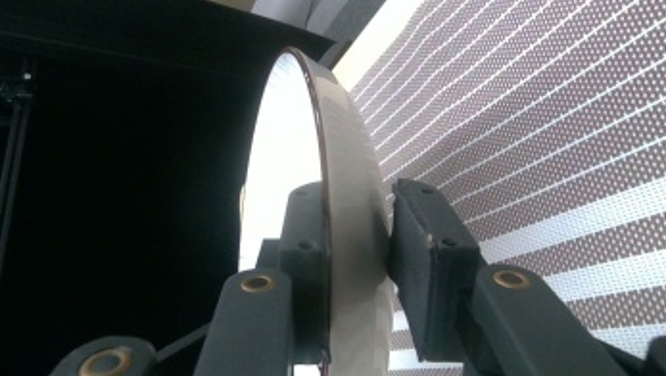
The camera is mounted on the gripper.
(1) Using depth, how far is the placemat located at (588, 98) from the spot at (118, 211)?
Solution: 1.343 meters
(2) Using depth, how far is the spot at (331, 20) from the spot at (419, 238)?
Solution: 1.850 meters
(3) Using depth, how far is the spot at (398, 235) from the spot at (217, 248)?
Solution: 1.391 meters
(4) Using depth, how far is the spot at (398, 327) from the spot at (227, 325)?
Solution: 0.223 meters
